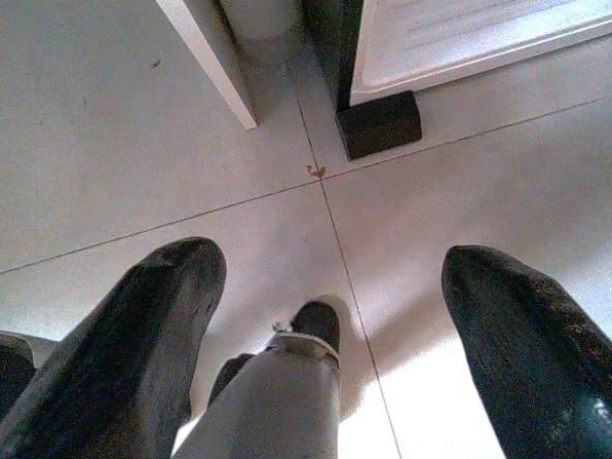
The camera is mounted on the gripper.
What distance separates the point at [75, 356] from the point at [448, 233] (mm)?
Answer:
597 mm
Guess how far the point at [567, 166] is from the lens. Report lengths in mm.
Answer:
603 mm
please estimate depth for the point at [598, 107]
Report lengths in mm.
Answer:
605 mm
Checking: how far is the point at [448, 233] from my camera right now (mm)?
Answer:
606 mm
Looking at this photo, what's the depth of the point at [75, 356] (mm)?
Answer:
61 mm
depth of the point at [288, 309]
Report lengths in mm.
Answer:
617 mm
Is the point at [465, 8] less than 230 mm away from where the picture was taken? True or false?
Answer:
false
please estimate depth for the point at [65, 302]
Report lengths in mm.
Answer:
632 mm
